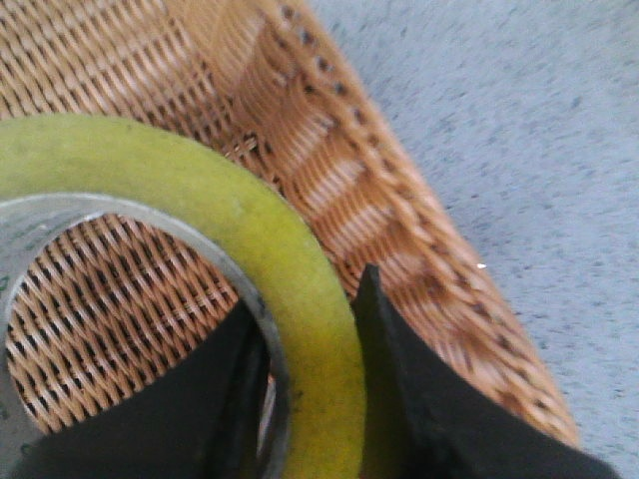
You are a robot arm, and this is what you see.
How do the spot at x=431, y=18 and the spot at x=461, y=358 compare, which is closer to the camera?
The spot at x=461, y=358 is nearer the lens.
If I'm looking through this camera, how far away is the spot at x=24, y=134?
Approximately 8.8 cm.
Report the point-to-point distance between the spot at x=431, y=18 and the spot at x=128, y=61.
About 14.9 cm apart.
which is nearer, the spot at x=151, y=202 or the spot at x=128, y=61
I'd say the spot at x=151, y=202.
